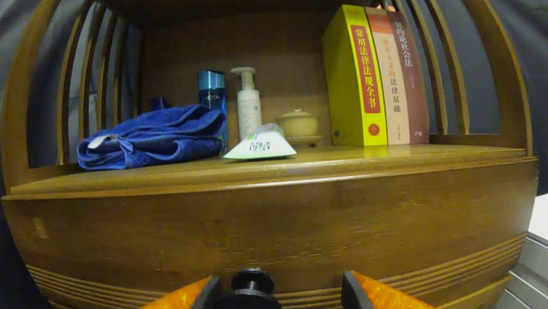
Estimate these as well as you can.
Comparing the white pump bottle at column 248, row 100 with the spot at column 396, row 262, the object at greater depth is the white pump bottle at column 248, row 100.
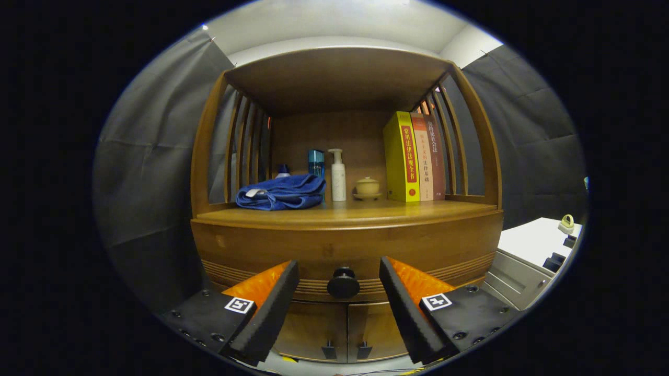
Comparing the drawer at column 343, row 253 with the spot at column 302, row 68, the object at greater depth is the spot at column 302, row 68.
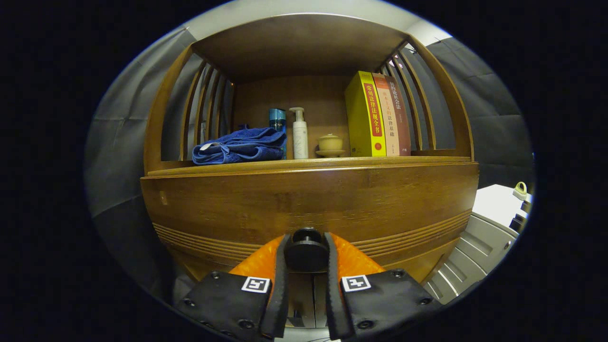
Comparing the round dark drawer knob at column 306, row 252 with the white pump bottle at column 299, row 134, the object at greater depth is the white pump bottle.
